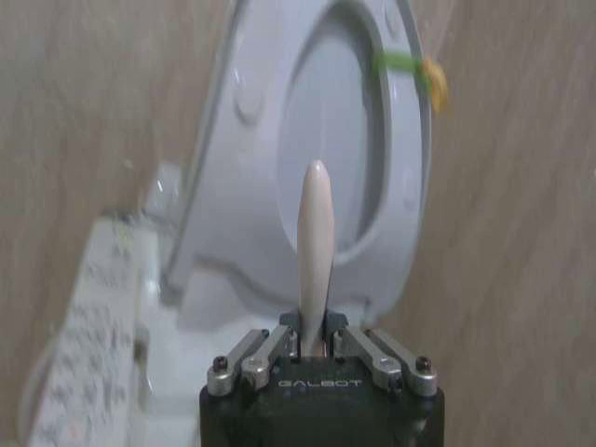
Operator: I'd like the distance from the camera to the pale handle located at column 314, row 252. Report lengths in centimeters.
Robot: 18.0 centimeters
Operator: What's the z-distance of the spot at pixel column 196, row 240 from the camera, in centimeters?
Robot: 38.5 centimeters
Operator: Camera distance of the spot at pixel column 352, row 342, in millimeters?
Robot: 157 millimeters
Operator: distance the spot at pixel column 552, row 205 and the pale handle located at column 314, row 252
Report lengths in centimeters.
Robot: 69.2 centimeters
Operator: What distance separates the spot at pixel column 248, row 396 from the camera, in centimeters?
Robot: 11.9 centimeters
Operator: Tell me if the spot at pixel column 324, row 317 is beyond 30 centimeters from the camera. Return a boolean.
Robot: False
